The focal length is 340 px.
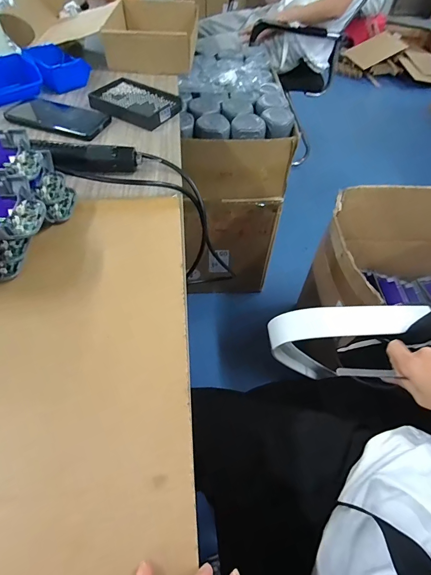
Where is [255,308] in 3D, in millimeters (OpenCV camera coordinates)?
(146, 78, 1239)

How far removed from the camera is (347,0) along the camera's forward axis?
4.450 ft

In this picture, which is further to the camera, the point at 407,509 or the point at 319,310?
the point at 319,310

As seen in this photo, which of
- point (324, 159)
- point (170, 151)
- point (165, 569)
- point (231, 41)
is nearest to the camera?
point (165, 569)

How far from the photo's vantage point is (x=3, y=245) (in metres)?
0.325

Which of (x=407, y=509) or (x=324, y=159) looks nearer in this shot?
(x=407, y=509)

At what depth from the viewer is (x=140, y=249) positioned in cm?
39.3

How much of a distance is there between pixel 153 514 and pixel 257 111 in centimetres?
90.6

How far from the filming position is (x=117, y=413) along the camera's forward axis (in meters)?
0.277

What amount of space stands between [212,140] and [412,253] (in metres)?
0.746

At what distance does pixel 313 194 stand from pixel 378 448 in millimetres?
1726

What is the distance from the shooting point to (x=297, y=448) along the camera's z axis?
1.320 feet

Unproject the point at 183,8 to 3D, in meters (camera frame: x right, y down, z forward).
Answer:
(-0.073, -0.631, 0.760)

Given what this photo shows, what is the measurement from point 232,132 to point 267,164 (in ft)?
0.394

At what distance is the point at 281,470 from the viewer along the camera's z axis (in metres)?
0.392

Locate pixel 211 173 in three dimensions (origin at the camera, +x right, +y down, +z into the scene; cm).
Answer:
(-0.9, -28.8, 85.0)

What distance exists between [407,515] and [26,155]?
1.728 ft

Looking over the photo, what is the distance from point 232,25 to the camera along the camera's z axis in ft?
5.179

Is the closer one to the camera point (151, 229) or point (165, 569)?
point (165, 569)

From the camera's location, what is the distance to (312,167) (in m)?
1.905

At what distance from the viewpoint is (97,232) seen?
0.402 meters

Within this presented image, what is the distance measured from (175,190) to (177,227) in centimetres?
7.6

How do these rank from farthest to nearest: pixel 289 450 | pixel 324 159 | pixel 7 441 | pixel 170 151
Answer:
pixel 324 159, pixel 170 151, pixel 289 450, pixel 7 441
